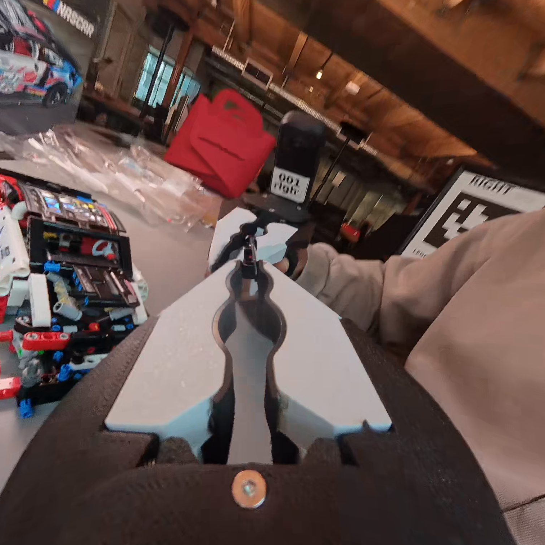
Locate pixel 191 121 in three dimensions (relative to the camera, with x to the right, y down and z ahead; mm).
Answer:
(-283, -503, 996)

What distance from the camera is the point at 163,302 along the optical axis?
316 mm

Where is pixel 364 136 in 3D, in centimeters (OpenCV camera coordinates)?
(118.5, -179.3, 412.6)

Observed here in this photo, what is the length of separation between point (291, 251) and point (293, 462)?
170 millimetres

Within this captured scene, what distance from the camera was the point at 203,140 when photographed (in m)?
0.988

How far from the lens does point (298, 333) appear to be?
3.52 inches

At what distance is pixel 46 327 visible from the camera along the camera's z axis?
0.171m

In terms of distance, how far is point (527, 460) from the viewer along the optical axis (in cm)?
19.3

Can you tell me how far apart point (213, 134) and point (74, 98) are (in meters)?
0.478

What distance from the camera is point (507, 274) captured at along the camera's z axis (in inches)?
12.11

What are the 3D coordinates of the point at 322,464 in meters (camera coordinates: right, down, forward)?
(0.009, 0.038, 0.055)

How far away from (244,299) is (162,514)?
14.30 inches

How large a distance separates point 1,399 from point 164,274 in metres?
0.243

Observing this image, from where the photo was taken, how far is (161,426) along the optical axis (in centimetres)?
6.0

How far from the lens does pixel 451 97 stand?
396.1 cm

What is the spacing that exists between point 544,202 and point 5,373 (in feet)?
3.082

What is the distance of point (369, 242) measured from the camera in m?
1.452
